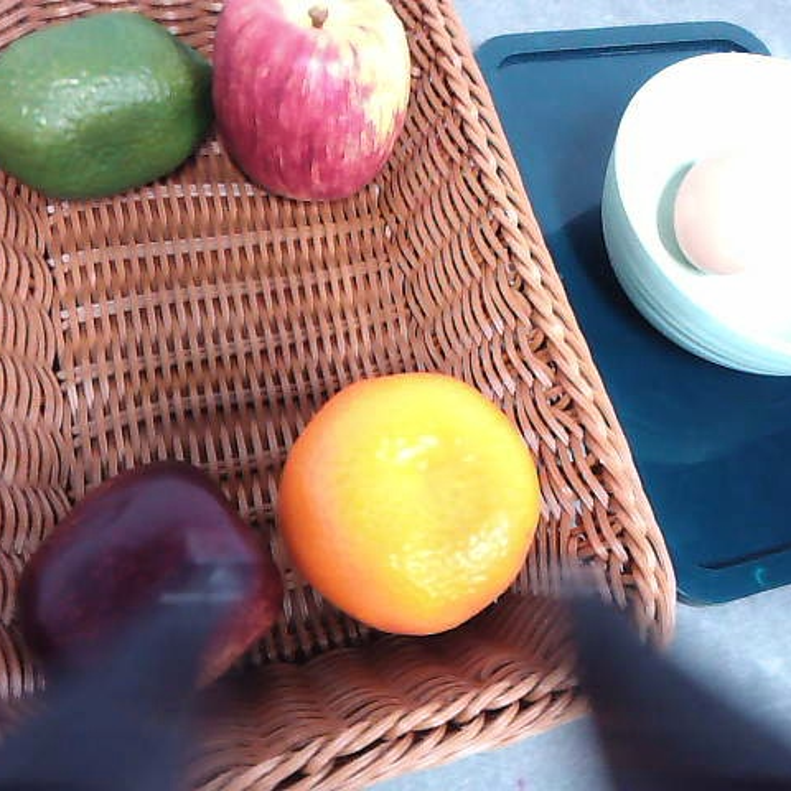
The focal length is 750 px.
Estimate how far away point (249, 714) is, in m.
0.20
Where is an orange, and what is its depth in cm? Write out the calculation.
Position in the image: (411, 498)
Endpoints: (320, 411), (501, 592)
Span in the image = √((501 − 320)² + (592 − 411)²) = 256 px
Real span ≈ 7.2 cm
Depth = focal length × real span ÷ span in the image = 750 × 7.2 ÷ 256 = 21.1 cm
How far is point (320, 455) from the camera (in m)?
0.21
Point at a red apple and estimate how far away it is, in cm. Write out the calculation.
Position in the image: (312, 73)
Endpoints: (215, 99), (407, 99)
Span in the image = 407 − 215 = 192 px
Real span ≈ 6.7 cm
Depth = focal length × real span ÷ span in the image = 750 × 6.7 ÷ 192 = 26.2 cm
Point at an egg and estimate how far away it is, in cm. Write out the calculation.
Position in the image: (758, 206)
Endpoints: (756, 143), (766, 270)
Span in the image = √((766 − 756)² + (270 − 143)²) = 127 px
Real span ≈ 5.7 cm
Depth = focal length × real span ÷ span in the image = 750 × 5.7 ÷ 127 = 33.7 cm
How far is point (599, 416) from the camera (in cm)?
22.8
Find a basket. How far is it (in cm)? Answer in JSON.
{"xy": [180, 317], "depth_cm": 27.4}
